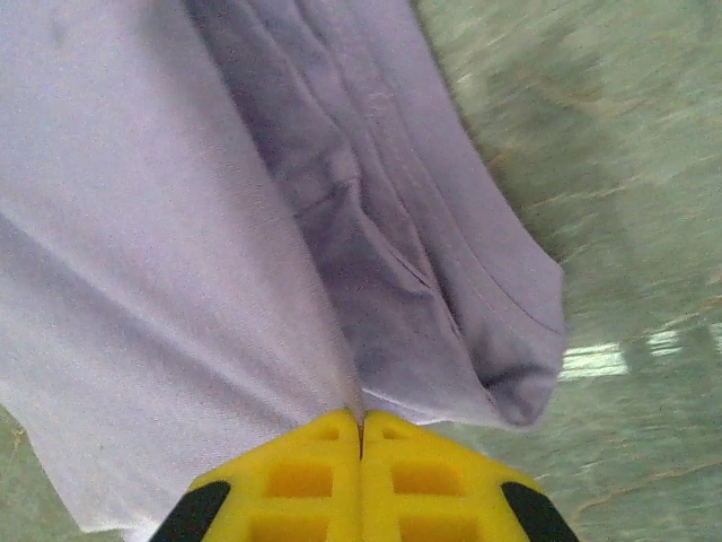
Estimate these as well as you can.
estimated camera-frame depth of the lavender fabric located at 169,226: 15.7 cm
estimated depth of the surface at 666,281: 12.2 cm
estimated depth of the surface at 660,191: 11.5 cm
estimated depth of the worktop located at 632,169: 11.5 cm
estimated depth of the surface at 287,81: 13.1 cm
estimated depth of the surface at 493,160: 12.6 cm
